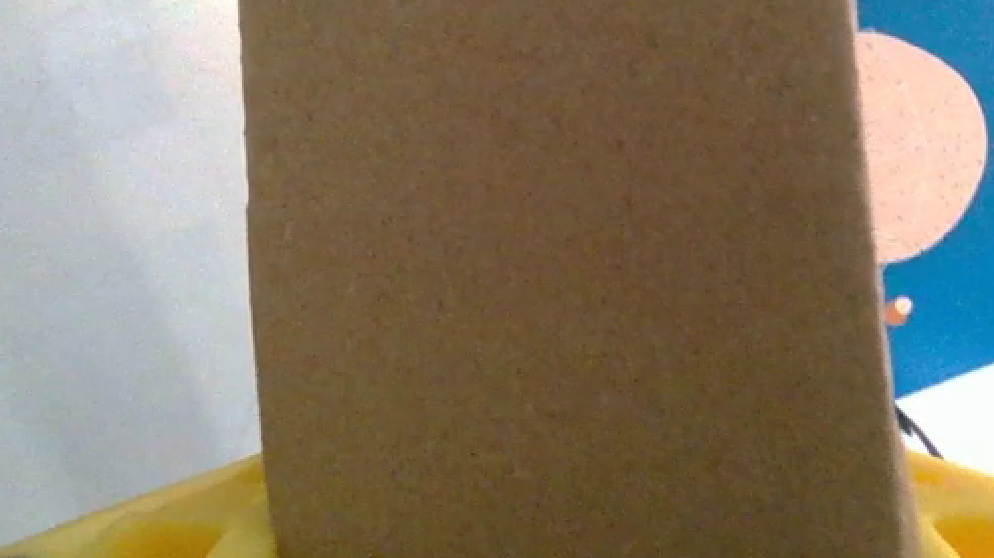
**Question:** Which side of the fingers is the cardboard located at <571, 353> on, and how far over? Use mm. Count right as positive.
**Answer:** -2

